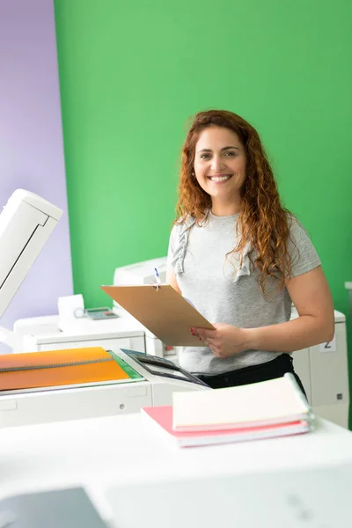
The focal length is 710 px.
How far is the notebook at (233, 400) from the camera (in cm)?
123.4
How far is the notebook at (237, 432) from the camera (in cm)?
117.3
